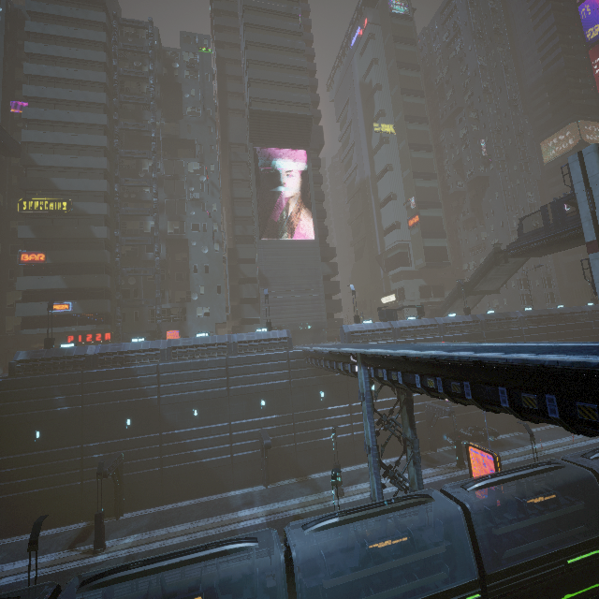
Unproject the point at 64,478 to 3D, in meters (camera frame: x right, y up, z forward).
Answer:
(-18.96, -14.44, 24.12)

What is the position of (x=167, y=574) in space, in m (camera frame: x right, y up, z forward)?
(-7.84, -16.27, 17.73)

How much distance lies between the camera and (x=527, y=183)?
200ft

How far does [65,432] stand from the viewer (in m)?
24.8

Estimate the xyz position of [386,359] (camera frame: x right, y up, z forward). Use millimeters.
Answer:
(4221, -2943, 14602)

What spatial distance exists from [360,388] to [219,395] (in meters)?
15.3

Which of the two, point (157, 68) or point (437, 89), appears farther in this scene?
point (437, 89)

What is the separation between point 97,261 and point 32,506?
24.3 meters

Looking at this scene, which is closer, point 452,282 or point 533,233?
point 533,233

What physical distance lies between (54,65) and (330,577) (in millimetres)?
58395

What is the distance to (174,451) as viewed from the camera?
26.3 m

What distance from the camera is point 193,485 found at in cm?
2644

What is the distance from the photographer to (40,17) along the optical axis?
126 feet

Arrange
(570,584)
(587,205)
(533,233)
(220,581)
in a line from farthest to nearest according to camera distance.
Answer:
(533,233)
(587,205)
(570,584)
(220,581)

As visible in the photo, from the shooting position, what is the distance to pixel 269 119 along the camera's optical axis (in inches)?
1690

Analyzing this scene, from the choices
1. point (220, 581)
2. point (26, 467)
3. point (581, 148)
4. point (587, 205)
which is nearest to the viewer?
point (220, 581)

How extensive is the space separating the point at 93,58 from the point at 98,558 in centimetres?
5394

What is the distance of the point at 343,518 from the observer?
13.0 m

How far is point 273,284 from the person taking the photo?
4203 cm

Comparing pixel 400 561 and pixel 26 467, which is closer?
pixel 400 561

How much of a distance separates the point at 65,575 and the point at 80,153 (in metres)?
41.9

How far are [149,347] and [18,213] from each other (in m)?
27.6

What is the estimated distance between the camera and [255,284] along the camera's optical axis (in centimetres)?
4447
